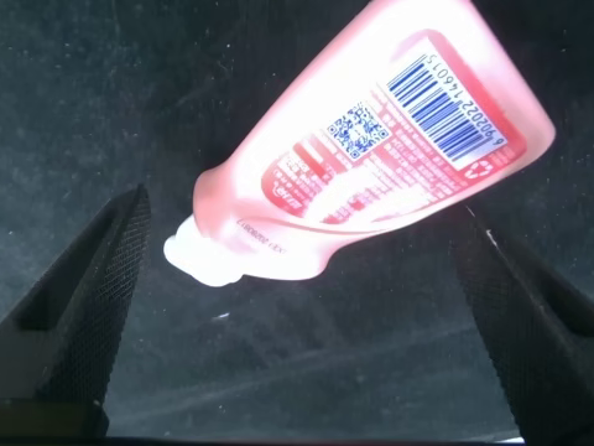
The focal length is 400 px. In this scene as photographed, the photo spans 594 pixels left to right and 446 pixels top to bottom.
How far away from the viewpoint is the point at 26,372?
0.216 ft

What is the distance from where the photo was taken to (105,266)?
89 millimetres

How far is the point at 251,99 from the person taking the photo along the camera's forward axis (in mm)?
114

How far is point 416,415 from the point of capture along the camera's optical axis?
0.26 meters

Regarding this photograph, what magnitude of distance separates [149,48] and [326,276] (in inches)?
4.16

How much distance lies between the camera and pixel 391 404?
0.25 meters

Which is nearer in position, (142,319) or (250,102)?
(250,102)

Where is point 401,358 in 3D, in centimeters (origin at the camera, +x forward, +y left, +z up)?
(20.7, -5.3, -6.9)

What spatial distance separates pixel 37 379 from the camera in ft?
0.21

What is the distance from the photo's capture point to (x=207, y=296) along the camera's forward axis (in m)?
0.18

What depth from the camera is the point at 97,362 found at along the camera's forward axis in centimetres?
8.6

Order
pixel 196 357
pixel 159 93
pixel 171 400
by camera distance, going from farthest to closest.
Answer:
pixel 171 400 > pixel 196 357 > pixel 159 93

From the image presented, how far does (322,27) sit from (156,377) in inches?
9.14

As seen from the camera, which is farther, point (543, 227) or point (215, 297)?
point (215, 297)

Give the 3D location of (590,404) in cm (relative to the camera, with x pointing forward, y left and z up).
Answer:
(7.0, -4.9, -3.0)

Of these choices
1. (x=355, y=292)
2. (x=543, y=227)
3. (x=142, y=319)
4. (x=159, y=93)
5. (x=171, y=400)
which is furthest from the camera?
(x=171, y=400)

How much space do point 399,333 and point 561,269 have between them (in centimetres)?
7.1

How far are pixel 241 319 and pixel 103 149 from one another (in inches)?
4.09

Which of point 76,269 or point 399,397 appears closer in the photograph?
point 76,269

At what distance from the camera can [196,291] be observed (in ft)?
0.60

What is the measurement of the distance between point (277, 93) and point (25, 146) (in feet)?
0.30

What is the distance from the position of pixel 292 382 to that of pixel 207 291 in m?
0.09

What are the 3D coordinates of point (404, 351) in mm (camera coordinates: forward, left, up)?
(201, -52, -63)
